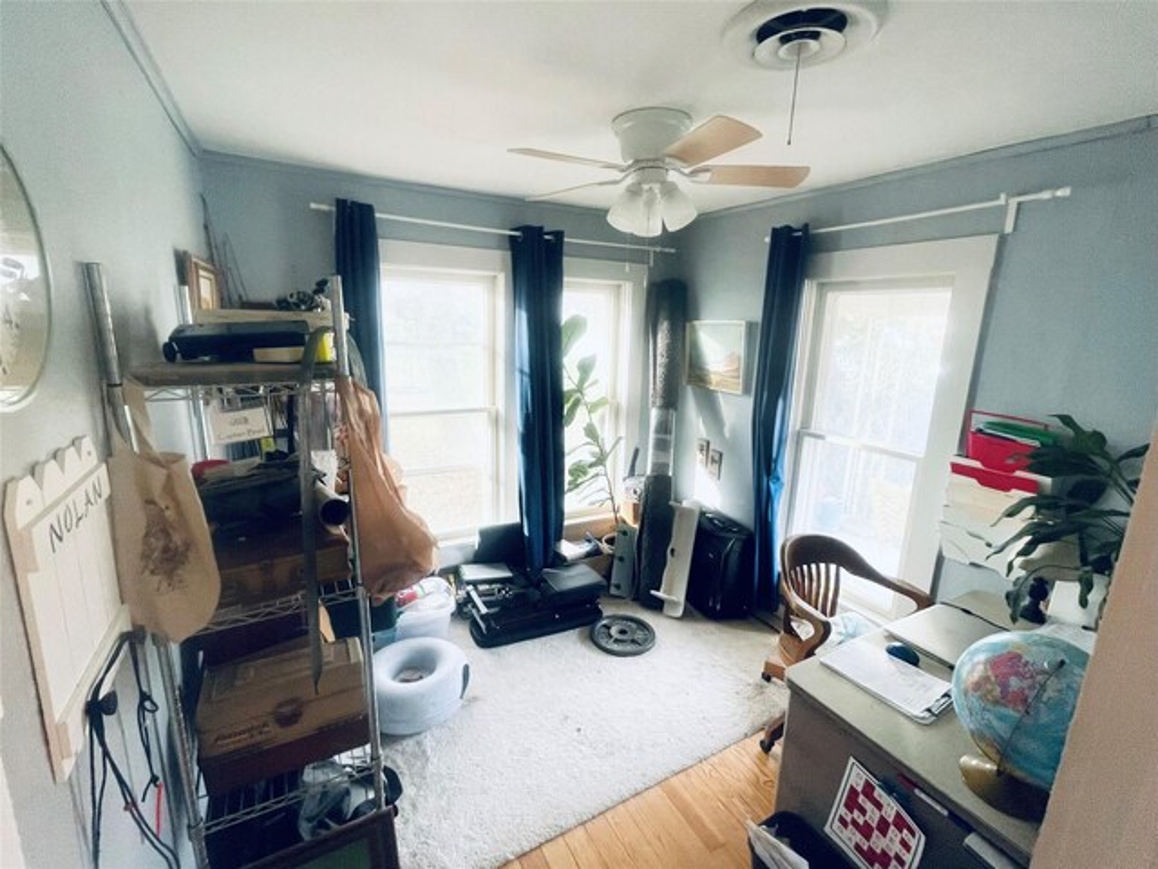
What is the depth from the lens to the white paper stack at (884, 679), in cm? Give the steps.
Opposite edges: (836, 645), (946, 709)
True size parallel to the image plane ~ 35.4 cm
Apparent size = sqrt((946 - 836)**2 + (709 - 645)**2) = 127 px
Focal length ~ 510 px
Distance from the camera = focal length * true size / apparent size = 510 * 35.4 / 127 = 142.2 cm
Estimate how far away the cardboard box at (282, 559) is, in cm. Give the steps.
Opposite edges: (220, 576), (348, 544)
True size parallel to the image plane ~ 29.7 cm
Apparent size = sqrt((348 - 220)**2 + (576 - 544)**2) = 132 px
Distance from the camera = focal length * true size / apparent size = 510 * 29.7 / 132 = 114.8 cm
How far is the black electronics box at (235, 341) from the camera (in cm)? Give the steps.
Opposite edges: (162, 344), (306, 341)
True size parallel to the image plane ~ 30.8 cm
Apparent size = sqrt((306 - 162)**2 + (344 - 341)**2) = 144 px
Distance from the camera = focal length * true size / apparent size = 510 * 30.8 / 144 = 109.1 cm
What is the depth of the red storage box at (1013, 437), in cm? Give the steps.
Opposite edges: (968, 417), (1052, 433)
True size parallel to the image plane ~ 32.7 cm
Apparent size = sqrt((1052 - 968)**2 + (433 - 417)**2) = 86 px
Distance from the camera = focal length * true size / apparent size = 510 * 32.7 / 86 = 193.9 cm
